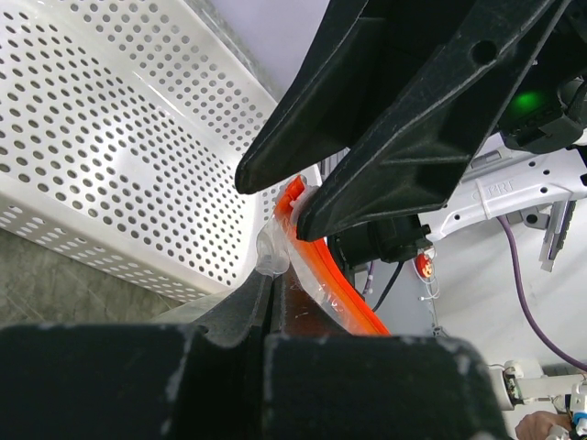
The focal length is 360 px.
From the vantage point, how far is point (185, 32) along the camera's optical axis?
32.4cm

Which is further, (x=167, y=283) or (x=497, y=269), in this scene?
(x=497, y=269)

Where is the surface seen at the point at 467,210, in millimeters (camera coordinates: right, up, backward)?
(231, 16, -471)

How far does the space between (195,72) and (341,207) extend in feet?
0.982

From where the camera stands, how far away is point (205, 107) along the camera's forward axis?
1.254 ft

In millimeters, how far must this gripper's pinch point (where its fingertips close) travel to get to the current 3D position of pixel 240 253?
245

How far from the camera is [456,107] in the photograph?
137mm

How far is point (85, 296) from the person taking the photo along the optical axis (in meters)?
0.247

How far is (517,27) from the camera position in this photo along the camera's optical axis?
4.19 inches

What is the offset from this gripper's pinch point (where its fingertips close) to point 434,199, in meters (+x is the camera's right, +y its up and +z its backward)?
(0.067, 0.027, -0.004)

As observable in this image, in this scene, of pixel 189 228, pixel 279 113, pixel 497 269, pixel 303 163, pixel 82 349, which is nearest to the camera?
pixel 82 349

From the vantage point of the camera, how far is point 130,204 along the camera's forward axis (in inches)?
11.63

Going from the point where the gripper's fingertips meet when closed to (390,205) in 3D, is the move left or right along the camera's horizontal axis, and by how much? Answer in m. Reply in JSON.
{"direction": "right", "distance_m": 0.045}

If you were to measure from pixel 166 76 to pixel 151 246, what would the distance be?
0.173 m

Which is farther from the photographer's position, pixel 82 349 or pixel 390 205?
pixel 390 205

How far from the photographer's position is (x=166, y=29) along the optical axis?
12.62 inches

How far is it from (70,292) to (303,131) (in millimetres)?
203

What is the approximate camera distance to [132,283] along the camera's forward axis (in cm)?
27.9

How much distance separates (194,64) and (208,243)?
175 millimetres

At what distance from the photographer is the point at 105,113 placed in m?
0.304

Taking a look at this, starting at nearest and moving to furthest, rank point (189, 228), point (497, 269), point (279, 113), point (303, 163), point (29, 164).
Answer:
point (279, 113) < point (303, 163) < point (29, 164) < point (189, 228) < point (497, 269)

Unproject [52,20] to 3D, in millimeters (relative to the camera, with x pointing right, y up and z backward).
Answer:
(-196, 165, -291)

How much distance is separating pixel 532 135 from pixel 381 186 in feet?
0.570

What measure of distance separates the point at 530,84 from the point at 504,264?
3.655 feet

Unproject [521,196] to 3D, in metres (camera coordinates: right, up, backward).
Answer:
(0.283, 0.032, -0.438)

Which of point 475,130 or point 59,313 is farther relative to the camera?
point 59,313

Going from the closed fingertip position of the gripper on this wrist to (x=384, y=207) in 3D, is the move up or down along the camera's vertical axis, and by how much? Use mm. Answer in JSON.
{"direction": "up", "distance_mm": 23}
